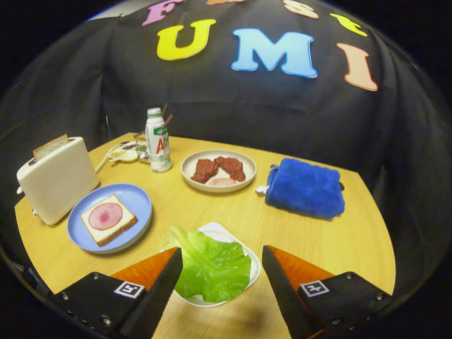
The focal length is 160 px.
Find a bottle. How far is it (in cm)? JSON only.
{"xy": [156, 133], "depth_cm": 38.1}
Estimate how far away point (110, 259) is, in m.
0.19
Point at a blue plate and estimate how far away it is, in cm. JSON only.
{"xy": [131, 195], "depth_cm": 32.4}
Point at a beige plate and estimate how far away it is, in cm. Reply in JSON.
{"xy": [187, 168], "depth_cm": 44.5}
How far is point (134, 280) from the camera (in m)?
0.07
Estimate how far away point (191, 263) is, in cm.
19.4
